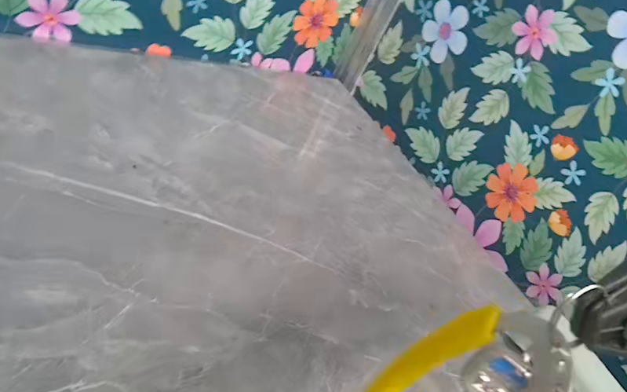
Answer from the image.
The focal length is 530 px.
Query: How far are point [284, 45] and point [125, 33] from each other? [millimetres]
Result: 243
Query: Let me know whether point [165, 272] is farther from the camera than 300 millimetres. Reply YES or NO.
Result: YES
Query: What is the true 3D distance from point [328, 126] to point [16, 380]? [millimetres]
Result: 527
